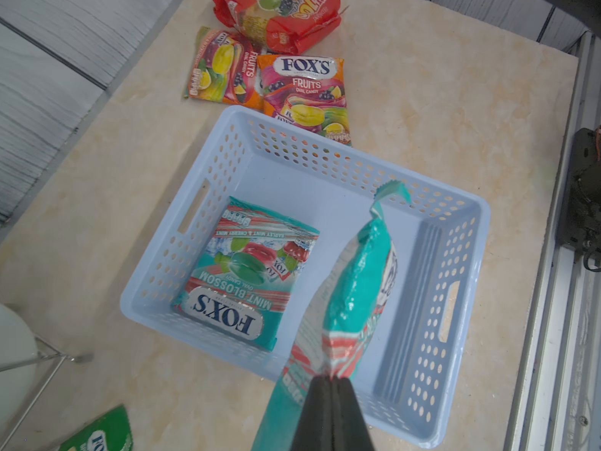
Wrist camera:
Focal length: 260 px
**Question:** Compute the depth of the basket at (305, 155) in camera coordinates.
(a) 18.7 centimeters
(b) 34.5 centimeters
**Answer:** (b)

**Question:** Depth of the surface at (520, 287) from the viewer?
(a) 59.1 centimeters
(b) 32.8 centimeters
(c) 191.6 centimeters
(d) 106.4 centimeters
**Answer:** (b)

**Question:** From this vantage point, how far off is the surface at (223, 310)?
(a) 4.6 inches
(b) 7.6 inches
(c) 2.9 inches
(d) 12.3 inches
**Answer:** (d)

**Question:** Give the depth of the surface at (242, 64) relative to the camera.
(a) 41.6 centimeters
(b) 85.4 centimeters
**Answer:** (a)

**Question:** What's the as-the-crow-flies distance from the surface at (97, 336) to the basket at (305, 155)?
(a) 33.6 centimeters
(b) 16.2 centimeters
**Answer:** (a)

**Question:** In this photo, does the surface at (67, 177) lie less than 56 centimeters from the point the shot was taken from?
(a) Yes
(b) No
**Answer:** (a)

